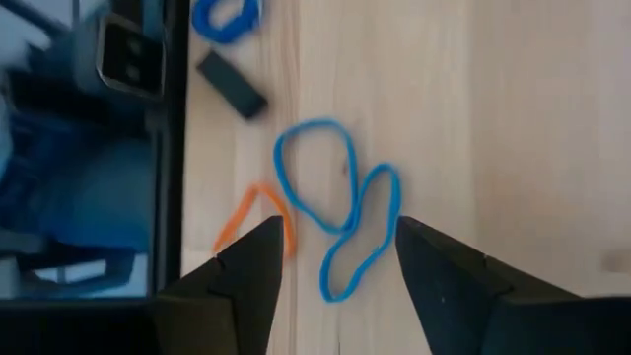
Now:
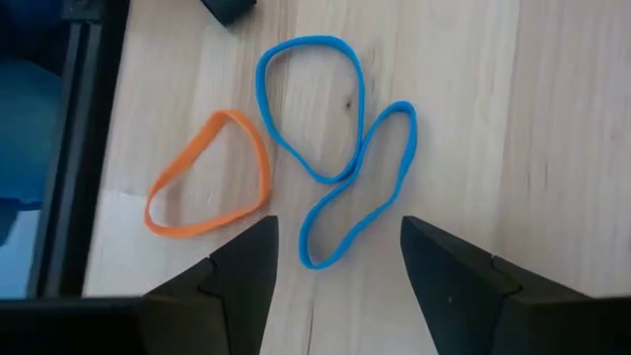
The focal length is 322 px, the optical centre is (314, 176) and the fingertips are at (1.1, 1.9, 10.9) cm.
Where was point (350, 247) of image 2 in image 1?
[359, 281]
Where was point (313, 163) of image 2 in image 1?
[323, 218]
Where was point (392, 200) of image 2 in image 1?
[387, 242]
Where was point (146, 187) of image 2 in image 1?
[211, 245]
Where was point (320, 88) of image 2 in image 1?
[322, 158]
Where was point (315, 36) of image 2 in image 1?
[314, 119]
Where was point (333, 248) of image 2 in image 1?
[347, 282]
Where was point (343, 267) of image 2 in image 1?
[358, 301]
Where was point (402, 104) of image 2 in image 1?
[385, 164]
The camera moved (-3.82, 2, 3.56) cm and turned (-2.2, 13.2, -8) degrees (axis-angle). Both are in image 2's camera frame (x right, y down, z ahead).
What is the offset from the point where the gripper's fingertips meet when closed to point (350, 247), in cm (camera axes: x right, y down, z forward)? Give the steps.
In image 1: (359, 281)
Lens distortion: small
Without the rotation = (359, 281) rotated by (2.2, -13.2, 8) degrees = (271, 267)
Disparity in x = 271 - 350 = -79 px
Pixels from centre = 271 - 314 = -43 px
Depth = (focal length * move right - pixels from centre * move ahead) / disparity = (322 * (-3.82) - (-43) * 3.56) / (-79) = (-1230.04 - (-153.08)) / (-79) = -1076.96 / (-79) = 13.6 cm
Right of the camera = (x - centre x) * depth / focal length = (350 - 314) * 13.6 / 322 = 1.5 cm
Down from the camera = (y - centre y) * depth / focal length = (247 - 176) * 13.6 / 322 = 3.0 cm
From the fingertips = (right, down, depth) - fingertips = (1.5, 3.0, 13.6) - (1.1, 1.9, 10.9) = (0.4, 1.1, 2.7) cm
Between the fingers? no
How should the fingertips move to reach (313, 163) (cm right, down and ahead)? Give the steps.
In image 1: (323, 218)
Lens distortion: small
Without the rotation = (323, 218) rotated by (2.2, -13.2, 8) degrees = (243, 202)
Disparity in x = 243 - 313 = -70 px
Pixels from centre = 243 - 314 = -71 px
Depth = (focal length * move right - pixels from centre * move ahead) / disparity = (322 * (-3.82) - (-71) * 3.56) / (-70) = (-1230.04 - (-252.76)) / (-70) = -977.28 / (-70) = 14.0 cm
Right of the camera = (x - centre x) * depth / focal length = (313 - 314) * 14.0 / 322 = 0.0 cm
Down from the camera = (y - centre y) * depth / focal length = (163 - 176) * 14.0 / 322 = -0.6 cm
From the fingertips = (right, down, depth) - fingertips = (0.0, -0.6, 14.0) - (1.1, 1.9, 10.9) = (-1.1, -2.5, 3.1) cm
Between the fingers? no
